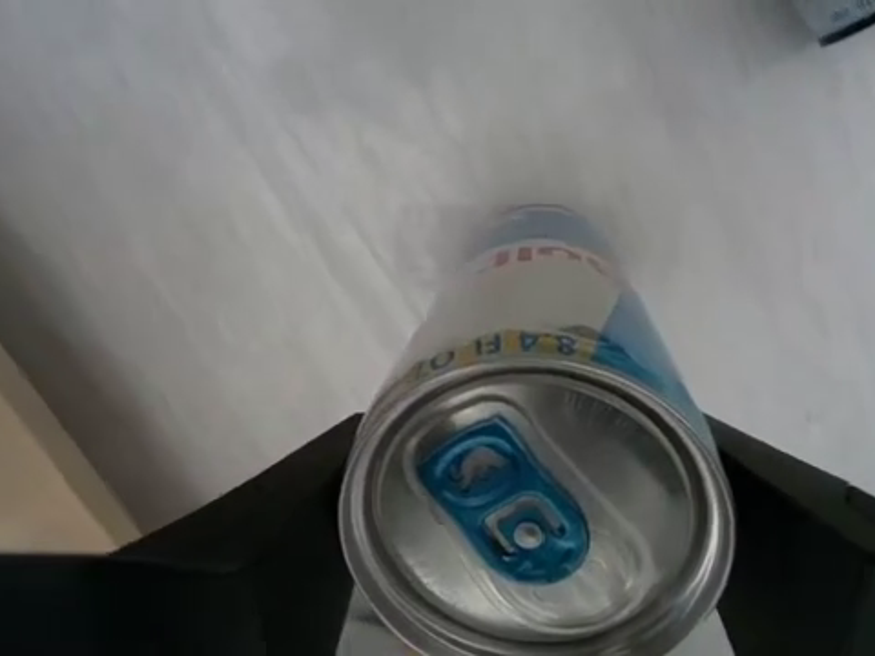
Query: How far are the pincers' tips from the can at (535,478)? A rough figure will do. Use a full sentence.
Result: Measured at the fingertips, my distance to the can at (535,478) is 4 cm.
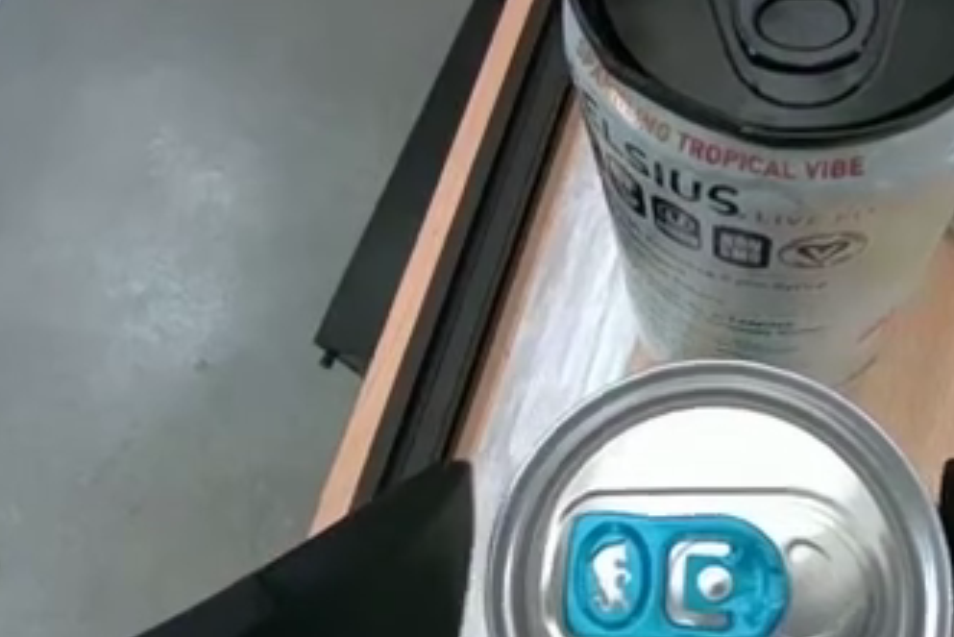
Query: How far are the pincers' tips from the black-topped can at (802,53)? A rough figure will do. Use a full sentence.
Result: Measured at the fingertips, my distance to the black-topped can at (802,53) is 5 cm.
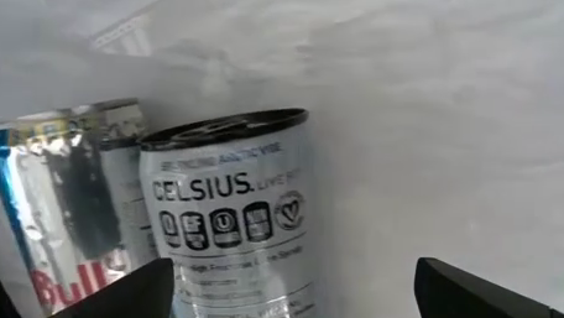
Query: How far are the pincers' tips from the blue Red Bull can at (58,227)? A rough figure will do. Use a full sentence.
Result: Measured at the fingertips, my distance to the blue Red Bull can at (58,227) is 7 cm.
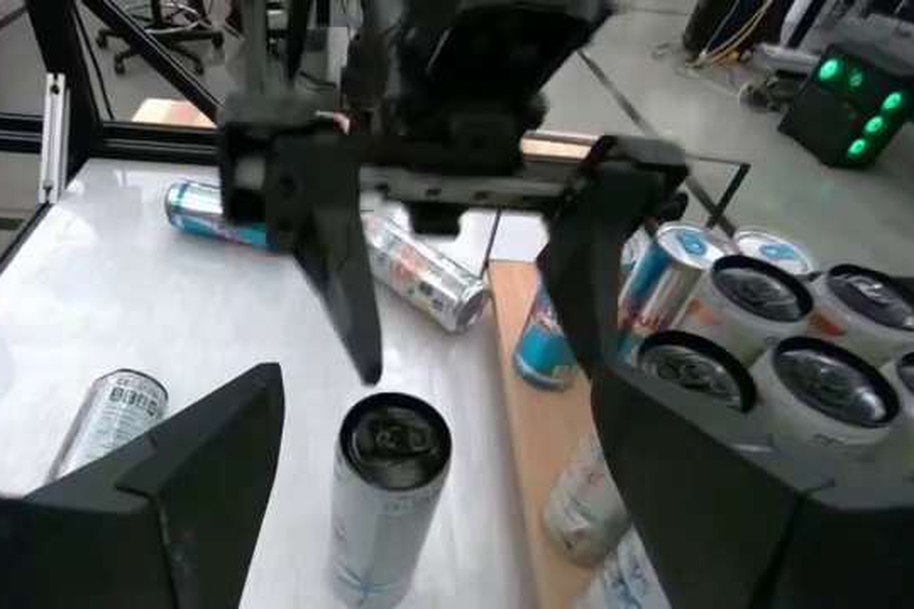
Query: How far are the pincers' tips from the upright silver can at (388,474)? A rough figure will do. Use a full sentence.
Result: Measured at the fingertips, my distance to the upright silver can at (388,474) is 15 cm.
